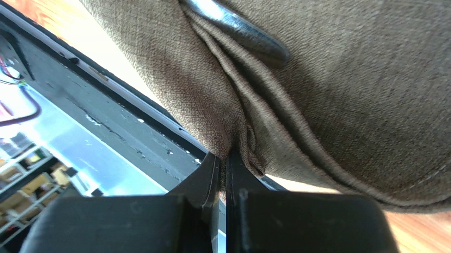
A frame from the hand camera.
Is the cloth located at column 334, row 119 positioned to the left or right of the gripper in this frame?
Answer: That's right.
